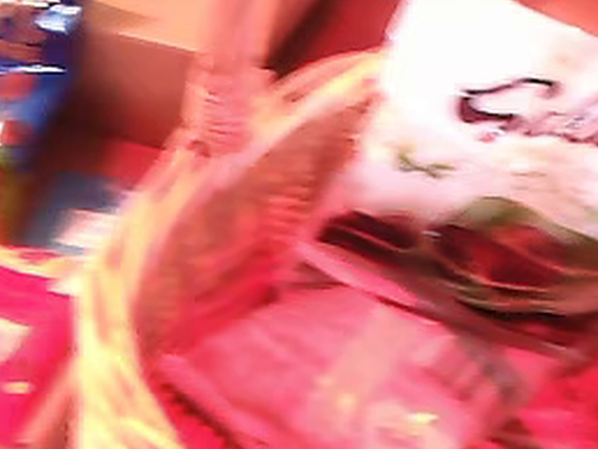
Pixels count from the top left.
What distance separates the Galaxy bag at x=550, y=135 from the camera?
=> 307 mm
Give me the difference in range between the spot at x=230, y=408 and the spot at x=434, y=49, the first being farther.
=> 61 mm
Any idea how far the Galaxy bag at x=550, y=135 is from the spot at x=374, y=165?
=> 62 mm
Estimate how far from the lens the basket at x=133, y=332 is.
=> 300 mm
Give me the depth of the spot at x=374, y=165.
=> 346 mm
